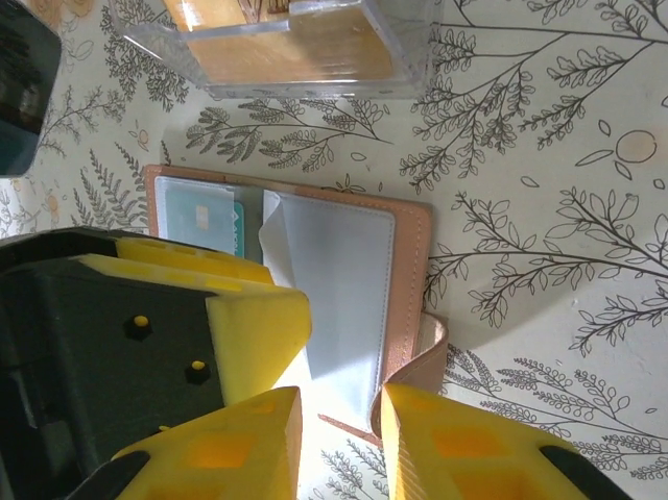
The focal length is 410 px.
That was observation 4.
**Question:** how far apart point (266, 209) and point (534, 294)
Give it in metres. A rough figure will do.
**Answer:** 0.11 m or so.

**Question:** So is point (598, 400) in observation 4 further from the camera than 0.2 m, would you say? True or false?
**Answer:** false

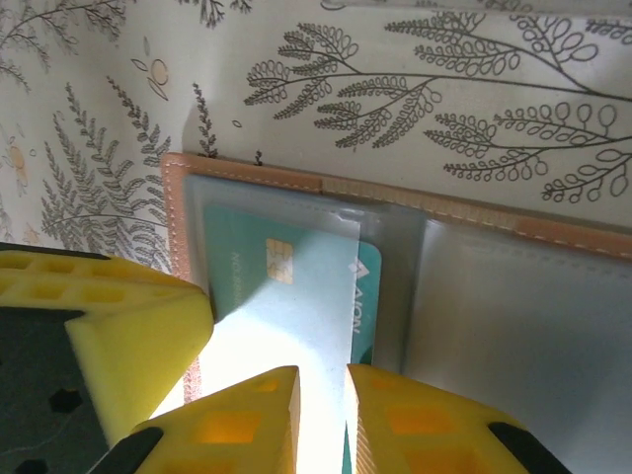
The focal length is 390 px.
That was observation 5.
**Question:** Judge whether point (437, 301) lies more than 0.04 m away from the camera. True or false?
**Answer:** true

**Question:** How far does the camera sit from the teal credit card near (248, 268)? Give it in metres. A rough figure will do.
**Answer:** 0.11 m.

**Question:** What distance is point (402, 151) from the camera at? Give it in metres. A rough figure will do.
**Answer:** The camera is 0.08 m from point (402, 151).

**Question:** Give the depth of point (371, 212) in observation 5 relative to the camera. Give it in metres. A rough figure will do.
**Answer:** 0.08 m.

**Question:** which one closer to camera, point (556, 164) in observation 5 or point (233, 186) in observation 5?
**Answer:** Point (556, 164) in observation 5, it seems.

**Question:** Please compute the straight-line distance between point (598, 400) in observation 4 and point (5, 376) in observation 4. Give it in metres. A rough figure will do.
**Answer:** It comes to 0.16 m.

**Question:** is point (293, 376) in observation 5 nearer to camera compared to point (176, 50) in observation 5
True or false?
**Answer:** true

